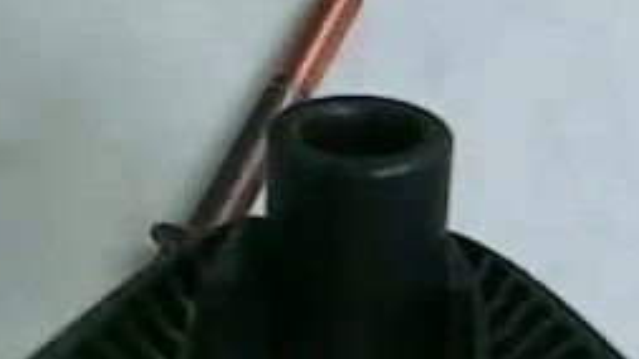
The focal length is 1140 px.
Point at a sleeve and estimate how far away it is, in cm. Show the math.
Location: (357, 276)
Edges: (269, 281), (448, 287)
Span in pixels = sqrt((448 - 269)^2 + (287 - 281)^2) = 179 px
True span ≈ 2.0 cm
Depth = focal length * true span / span in pixels = 1140 * 2.0 / 179 = 12.7 cm
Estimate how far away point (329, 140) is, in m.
0.131
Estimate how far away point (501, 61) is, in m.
0.250
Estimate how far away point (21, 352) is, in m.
0.220
